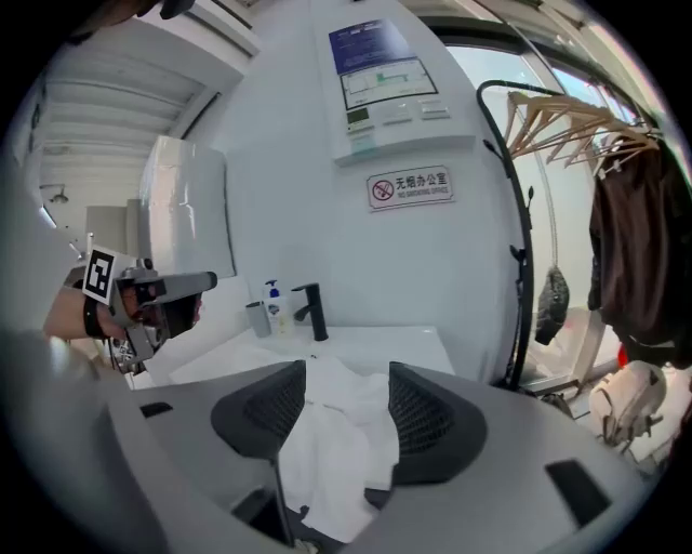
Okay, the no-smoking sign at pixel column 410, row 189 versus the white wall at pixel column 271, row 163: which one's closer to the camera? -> Looks like the no-smoking sign.
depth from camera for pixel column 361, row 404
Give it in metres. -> It's roughly 0.255 metres from the lens.
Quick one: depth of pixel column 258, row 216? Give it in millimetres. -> Maybe 605 millimetres.
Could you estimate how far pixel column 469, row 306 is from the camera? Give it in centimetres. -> 40.5 centimetres, roughly.
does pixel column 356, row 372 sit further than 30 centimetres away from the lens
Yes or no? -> Yes.
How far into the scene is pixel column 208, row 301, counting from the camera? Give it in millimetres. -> 503 millimetres, roughly.
